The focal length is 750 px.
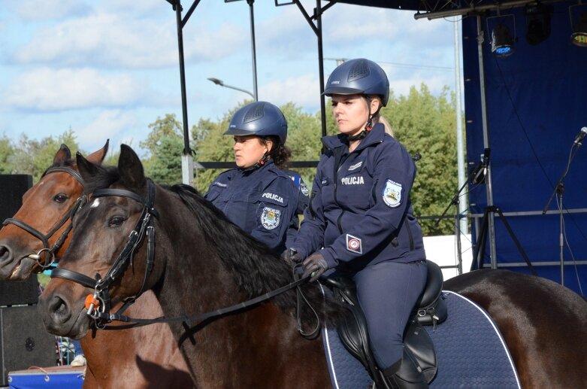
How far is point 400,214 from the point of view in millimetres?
3713

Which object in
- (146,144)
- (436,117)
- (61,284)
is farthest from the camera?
(146,144)

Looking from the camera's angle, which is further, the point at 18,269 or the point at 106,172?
the point at 18,269

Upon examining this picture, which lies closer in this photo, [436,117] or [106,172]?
[106,172]

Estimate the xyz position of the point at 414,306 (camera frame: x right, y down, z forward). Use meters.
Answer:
(0.64, 0.59, 3.96)

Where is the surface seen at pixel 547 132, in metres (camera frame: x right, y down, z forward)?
(3.45, -0.84, 10.23)

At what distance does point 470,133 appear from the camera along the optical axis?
10672 mm

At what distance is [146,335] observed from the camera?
476cm

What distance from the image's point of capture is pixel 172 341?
4.73 meters

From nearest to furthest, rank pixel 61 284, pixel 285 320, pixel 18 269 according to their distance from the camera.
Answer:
1. pixel 61 284
2. pixel 285 320
3. pixel 18 269

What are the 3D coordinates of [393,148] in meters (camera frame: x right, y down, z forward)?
(0.51, -0.24, 3.86)

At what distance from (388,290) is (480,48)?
24.1 feet

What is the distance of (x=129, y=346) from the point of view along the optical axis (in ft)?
15.7

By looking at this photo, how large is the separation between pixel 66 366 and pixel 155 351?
9.97ft

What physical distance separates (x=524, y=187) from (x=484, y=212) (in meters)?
1.04

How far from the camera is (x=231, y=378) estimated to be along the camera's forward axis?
3508mm

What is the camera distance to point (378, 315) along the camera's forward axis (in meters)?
3.71

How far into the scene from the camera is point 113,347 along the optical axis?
481cm

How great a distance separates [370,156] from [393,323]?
2.80 ft

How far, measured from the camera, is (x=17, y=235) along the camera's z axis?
5281mm

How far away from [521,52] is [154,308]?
292 inches

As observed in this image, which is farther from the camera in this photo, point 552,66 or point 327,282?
point 552,66

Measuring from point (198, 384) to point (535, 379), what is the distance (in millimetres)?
1958
